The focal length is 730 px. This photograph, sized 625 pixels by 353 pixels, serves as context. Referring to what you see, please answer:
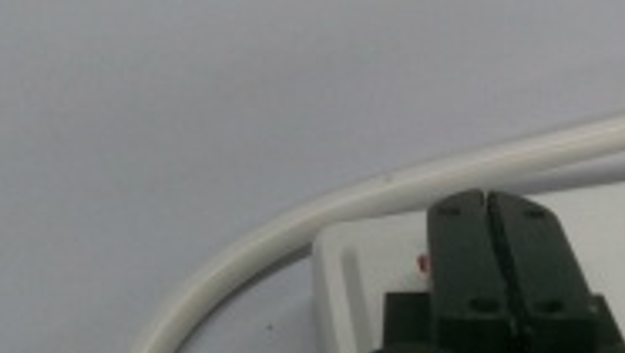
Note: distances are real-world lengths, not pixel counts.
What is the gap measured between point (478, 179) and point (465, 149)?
13 mm

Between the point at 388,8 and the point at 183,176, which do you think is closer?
the point at 183,176

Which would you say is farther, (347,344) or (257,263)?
(257,263)

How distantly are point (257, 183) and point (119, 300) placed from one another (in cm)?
3.5

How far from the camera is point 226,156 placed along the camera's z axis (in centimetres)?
15.8

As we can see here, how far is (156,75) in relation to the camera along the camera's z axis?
0.561 feet

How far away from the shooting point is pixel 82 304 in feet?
0.461

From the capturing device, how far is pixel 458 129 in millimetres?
159

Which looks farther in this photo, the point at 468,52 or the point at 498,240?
the point at 468,52

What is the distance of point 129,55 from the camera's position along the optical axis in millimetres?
175

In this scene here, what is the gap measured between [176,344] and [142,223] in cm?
2.7

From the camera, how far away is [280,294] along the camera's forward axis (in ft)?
0.459

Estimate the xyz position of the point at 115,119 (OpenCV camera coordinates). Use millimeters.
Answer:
(-41, -12, 165)

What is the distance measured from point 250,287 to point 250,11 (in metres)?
0.073

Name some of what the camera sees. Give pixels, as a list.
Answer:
- cable (404,179)

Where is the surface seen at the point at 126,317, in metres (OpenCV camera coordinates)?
(-0.034, 0.026, 0.139)

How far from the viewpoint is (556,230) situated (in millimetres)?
89

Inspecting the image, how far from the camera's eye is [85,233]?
14.9cm
